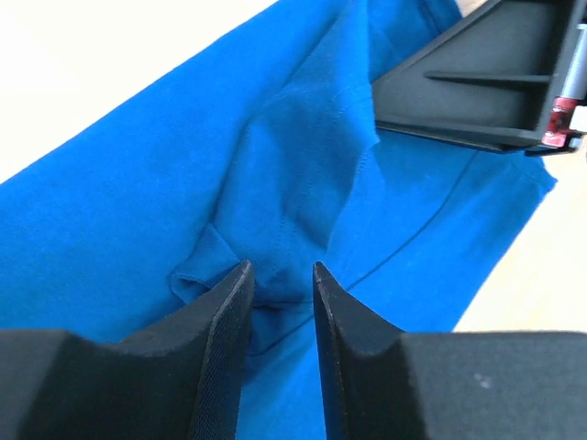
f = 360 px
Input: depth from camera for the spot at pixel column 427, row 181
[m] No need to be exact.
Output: The distance from the camera to the spot at pixel column 427, row 181 is 0.21 m.
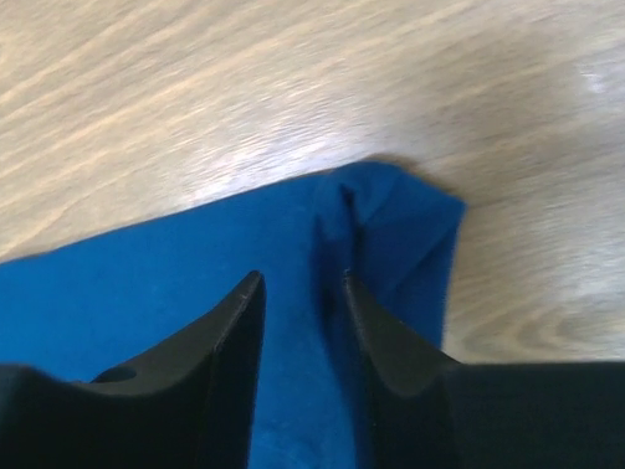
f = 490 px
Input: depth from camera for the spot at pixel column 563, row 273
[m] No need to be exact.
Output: The distance from the camera to the spot at pixel column 563, row 273 is 0.14 m.
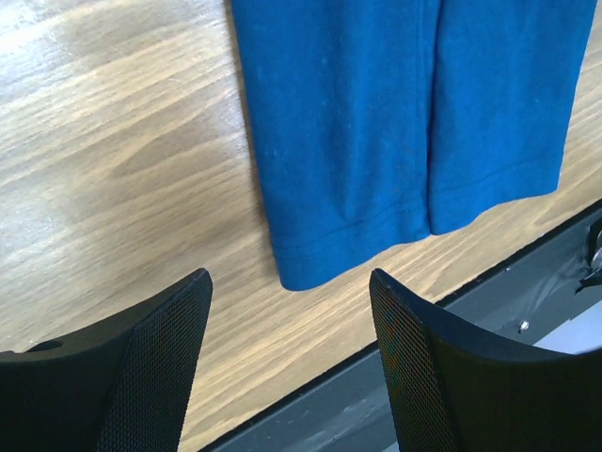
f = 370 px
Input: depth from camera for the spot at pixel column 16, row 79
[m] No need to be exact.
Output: The distance from the camera to the spot at pixel column 16, row 79 is 0.12 m.
